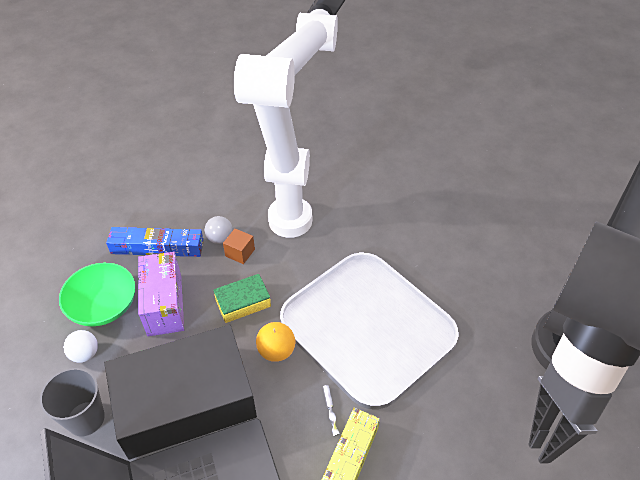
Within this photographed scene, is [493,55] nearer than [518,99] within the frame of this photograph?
No

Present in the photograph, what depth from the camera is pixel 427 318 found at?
1.21 m

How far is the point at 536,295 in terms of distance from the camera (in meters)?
1.25

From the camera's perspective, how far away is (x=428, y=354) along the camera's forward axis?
1.16 meters

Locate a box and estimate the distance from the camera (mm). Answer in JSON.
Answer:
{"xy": [155, 241], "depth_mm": 1289}

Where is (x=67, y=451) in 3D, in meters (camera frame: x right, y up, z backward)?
(-0.349, -0.292, -0.889)

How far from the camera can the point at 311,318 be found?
121.2 cm

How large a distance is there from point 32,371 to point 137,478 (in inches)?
11.70

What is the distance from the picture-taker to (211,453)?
40.86 inches

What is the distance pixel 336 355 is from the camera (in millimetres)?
1162

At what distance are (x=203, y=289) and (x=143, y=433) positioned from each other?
0.34 m

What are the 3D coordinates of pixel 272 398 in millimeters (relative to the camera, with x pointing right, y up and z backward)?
(-82, -274, -1112)

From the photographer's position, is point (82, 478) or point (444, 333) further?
point (444, 333)

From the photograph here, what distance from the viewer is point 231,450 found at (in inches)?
40.98

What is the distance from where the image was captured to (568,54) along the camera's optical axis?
5.761 ft

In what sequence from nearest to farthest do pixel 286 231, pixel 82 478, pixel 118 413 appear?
pixel 82 478, pixel 118 413, pixel 286 231

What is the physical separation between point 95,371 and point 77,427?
0.14m

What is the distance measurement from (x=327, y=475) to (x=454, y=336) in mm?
358
